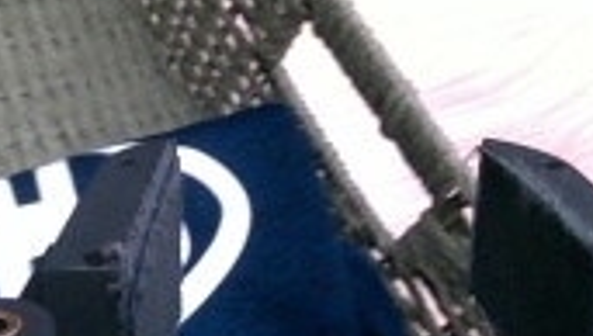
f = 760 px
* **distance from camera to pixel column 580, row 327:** 0.080 meters.
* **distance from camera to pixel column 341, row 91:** 0.402 meters.
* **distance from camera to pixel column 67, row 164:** 0.234 meters.
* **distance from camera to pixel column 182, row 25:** 0.338 meters.
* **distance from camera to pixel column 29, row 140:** 0.306 meters.
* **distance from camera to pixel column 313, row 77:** 0.400 meters.
